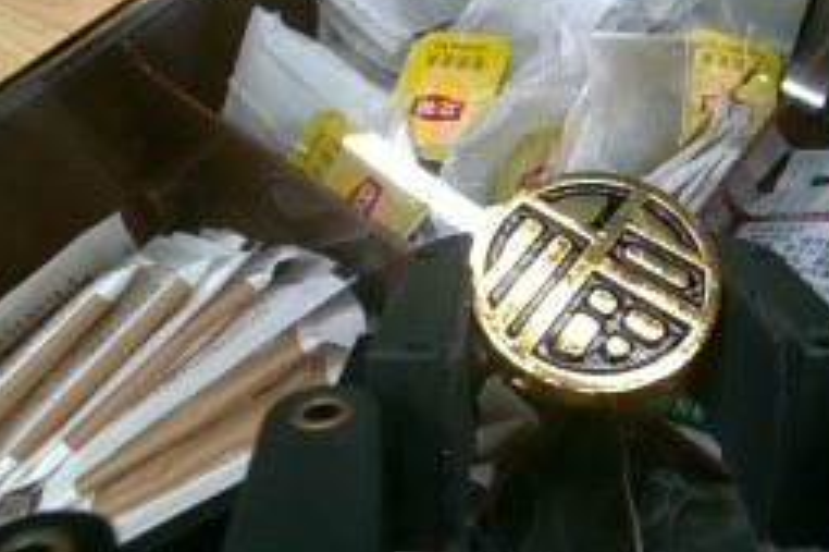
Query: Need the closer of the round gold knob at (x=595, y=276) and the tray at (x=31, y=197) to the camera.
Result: The round gold knob
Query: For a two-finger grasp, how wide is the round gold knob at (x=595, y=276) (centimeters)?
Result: 3.1 centimeters
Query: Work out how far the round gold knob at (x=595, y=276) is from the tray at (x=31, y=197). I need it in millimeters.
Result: 131 millimeters
